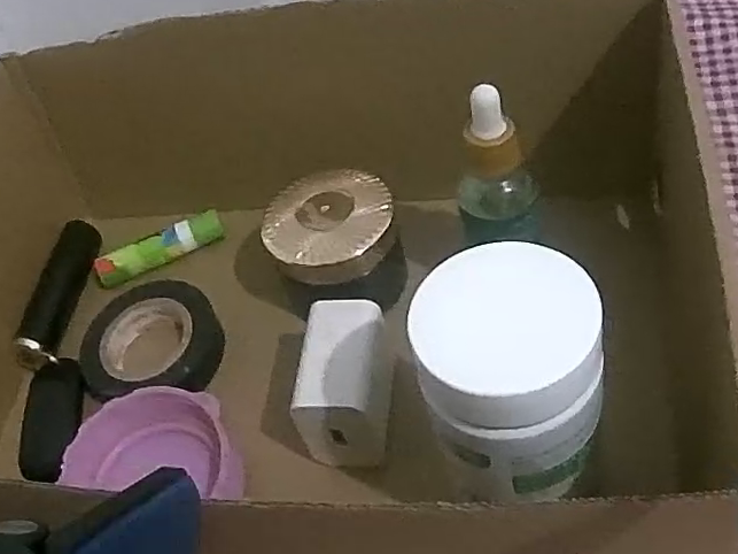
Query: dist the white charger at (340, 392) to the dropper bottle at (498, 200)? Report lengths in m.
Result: 0.090
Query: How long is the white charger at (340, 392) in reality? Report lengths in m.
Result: 0.060
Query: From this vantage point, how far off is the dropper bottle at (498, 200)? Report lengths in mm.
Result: 312
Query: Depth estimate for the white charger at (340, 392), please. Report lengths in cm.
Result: 28.4
